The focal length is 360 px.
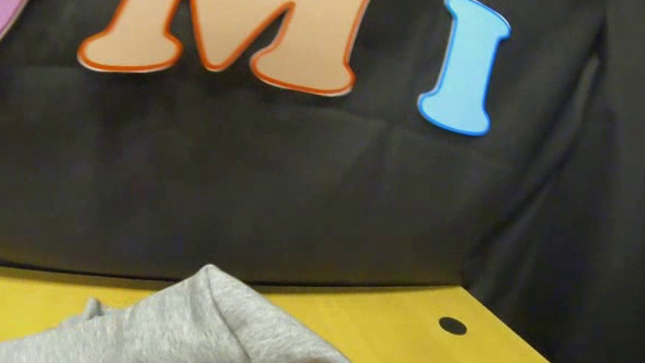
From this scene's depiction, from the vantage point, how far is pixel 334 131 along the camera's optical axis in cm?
48.3

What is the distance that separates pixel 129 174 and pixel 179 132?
8.6 cm

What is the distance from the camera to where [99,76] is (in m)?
0.344

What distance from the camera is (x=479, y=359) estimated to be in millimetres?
434

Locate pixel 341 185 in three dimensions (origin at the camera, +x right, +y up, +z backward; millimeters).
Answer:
(27, -7, -510)

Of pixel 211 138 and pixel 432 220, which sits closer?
pixel 211 138

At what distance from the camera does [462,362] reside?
423 millimetres

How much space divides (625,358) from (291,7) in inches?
35.37

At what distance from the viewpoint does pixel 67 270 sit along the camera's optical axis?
0.406 meters

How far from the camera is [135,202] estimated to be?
1.351ft

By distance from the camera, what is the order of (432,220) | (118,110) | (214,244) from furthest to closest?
(432,220)
(214,244)
(118,110)

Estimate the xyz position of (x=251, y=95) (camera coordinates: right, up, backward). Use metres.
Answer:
(-0.089, 0.125, -0.429)

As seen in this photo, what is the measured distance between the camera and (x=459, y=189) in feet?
1.924

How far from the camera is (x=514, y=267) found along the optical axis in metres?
0.691

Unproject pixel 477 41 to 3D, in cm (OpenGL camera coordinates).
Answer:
(24.3, 27.8, -50.5)

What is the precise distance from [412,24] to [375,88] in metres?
0.130

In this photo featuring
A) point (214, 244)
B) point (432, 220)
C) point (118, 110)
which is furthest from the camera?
point (432, 220)

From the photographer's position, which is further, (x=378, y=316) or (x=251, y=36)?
(x=378, y=316)

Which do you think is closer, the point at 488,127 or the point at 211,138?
the point at 211,138

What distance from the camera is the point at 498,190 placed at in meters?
0.617

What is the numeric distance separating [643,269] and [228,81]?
78.7 centimetres

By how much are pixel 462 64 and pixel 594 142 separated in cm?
37.3

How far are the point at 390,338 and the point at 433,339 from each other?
0.077 meters
